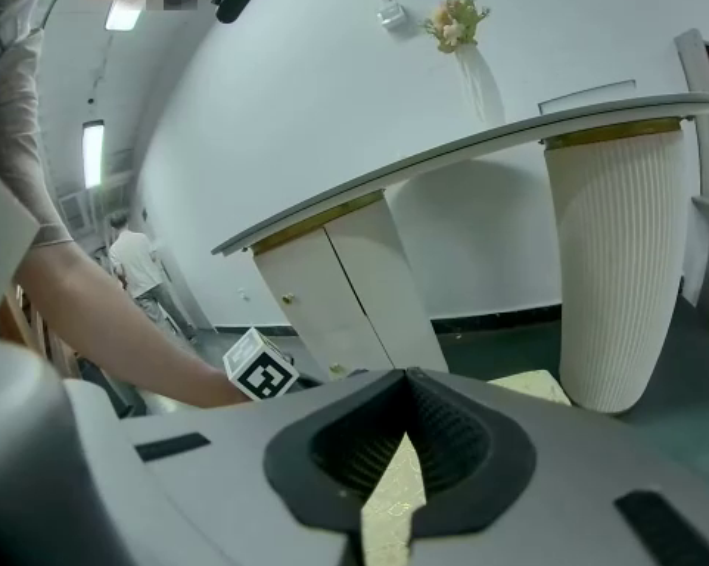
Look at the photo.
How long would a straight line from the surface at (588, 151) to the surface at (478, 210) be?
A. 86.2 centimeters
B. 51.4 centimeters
B
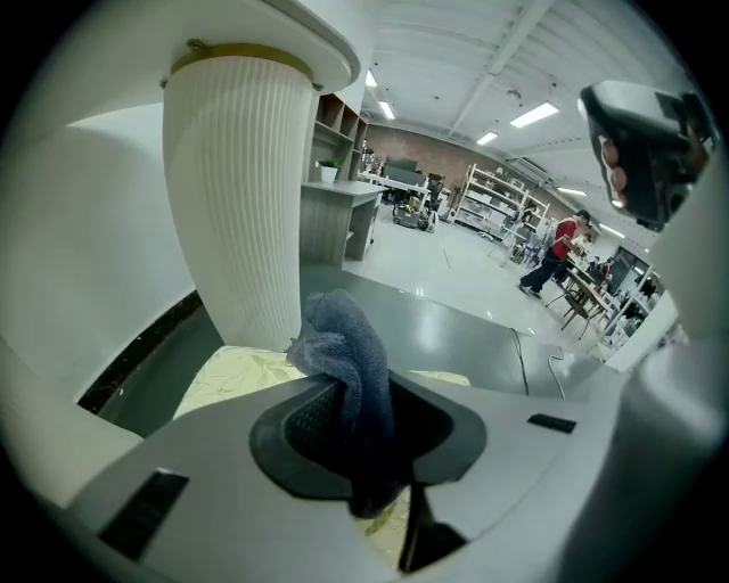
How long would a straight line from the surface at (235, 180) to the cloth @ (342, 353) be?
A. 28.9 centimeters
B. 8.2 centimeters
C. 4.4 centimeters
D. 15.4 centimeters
A
